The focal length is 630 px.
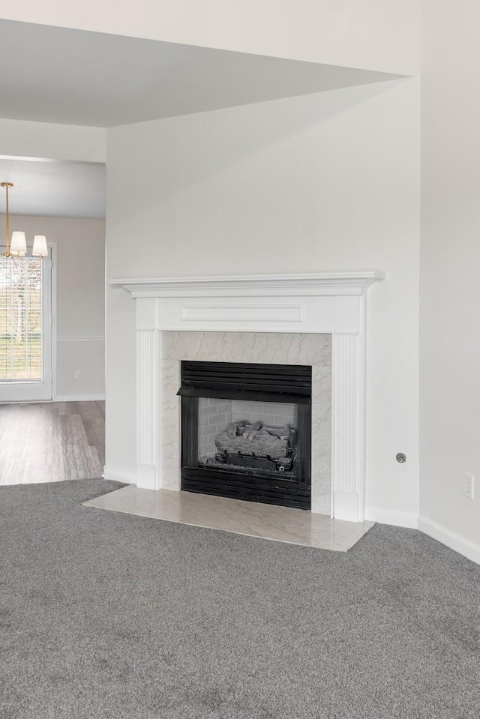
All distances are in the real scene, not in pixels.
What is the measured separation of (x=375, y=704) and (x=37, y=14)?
2.96m

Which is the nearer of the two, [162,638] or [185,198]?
[162,638]

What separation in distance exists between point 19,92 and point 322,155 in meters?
1.76

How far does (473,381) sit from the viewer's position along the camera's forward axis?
3016mm

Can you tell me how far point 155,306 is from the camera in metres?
4.15

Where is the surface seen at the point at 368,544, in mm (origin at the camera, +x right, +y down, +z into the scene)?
(652, 939, 3209)

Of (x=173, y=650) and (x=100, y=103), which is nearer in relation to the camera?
(x=173, y=650)

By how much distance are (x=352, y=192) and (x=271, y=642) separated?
7.83ft

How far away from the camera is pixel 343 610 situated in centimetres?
249

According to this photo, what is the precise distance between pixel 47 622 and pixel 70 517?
4.21 ft

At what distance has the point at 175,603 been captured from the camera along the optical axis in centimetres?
255

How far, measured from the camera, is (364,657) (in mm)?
2143

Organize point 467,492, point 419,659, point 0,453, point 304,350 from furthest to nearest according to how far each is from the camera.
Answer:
point 0,453 > point 304,350 > point 467,492 > point 419,659

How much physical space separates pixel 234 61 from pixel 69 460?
10.9 feet

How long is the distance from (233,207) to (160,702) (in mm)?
2824

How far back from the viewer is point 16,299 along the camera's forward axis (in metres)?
8.35

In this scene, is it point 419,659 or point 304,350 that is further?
point 304,350

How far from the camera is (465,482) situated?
122 inches

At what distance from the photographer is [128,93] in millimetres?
3619

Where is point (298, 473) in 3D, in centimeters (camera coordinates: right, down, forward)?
(36, 70, 390)

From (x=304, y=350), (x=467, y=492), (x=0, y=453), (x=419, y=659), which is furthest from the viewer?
(x=0, y=453)

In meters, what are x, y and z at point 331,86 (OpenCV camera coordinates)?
(0.50, -1.50, 3.49)

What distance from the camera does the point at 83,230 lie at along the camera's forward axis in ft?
27.9
